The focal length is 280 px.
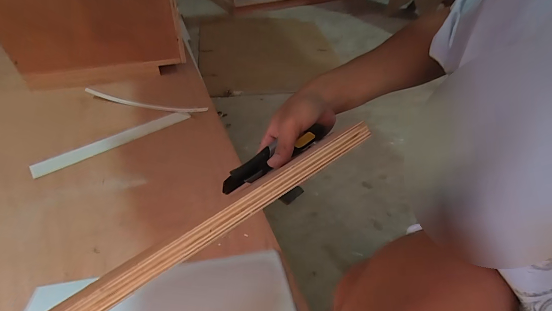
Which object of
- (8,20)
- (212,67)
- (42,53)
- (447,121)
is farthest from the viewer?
(212,67)

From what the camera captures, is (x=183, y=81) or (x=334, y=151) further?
(x=183, y=81)

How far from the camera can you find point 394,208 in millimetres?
833

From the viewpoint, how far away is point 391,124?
43.61 inches

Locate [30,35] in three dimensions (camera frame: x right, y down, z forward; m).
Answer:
(-0.747, -0.366, 0.858)

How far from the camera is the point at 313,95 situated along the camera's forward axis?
375mm

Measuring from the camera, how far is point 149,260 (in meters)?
0.255

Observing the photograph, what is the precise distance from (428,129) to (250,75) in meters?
0.894

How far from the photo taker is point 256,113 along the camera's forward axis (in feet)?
3.700

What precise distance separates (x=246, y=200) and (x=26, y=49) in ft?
3.332

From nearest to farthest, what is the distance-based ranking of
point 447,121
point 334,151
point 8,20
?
point 334,151 < point 8,20 < point 447,121

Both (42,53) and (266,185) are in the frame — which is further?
(42,53)

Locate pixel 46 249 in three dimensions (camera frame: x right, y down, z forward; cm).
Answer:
(-45.0, 18.4, 55.3)

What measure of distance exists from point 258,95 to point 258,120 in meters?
0.147

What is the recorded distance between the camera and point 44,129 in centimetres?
84.6

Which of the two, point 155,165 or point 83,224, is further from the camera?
point 155,165

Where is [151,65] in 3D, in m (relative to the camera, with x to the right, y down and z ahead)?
(-0.454, -0.327, 1.028)

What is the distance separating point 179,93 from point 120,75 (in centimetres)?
20.9

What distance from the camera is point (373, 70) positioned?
1.279 feet

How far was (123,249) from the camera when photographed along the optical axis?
0.555 metres

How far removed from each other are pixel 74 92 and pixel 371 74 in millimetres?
982

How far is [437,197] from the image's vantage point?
0.853 metres

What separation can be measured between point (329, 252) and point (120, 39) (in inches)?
39.25
